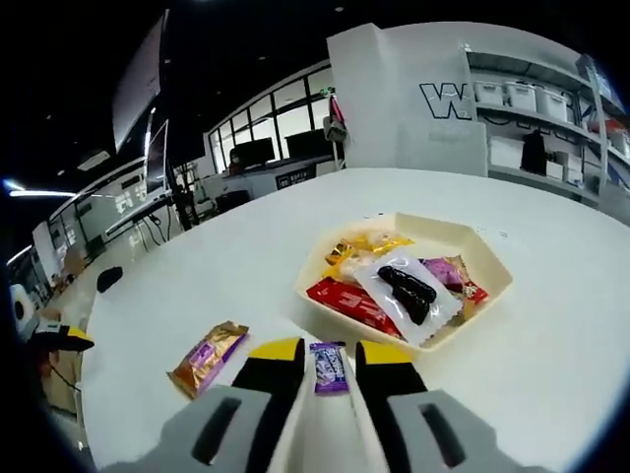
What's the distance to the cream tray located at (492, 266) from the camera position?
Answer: About 15.7 cm
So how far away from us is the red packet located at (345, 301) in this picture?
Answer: About 16.1 cm
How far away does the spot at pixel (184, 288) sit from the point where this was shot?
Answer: About 25.1 cm
